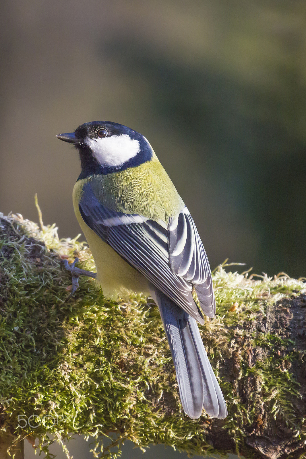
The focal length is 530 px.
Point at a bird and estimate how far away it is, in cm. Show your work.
Pixel: (146, 247)
Edge pixels: (94, 121), (220, 417)
Size in the image = √((220 - 94)² + (417 - 121)²) = 322 px
Real size ≈ 12.8 cm
Depth = focal length × real size / size in the image = 530 × 12.8 / 322 = 21.1 cm
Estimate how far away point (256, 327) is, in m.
0.197
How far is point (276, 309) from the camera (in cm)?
20.2
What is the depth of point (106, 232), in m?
0.213
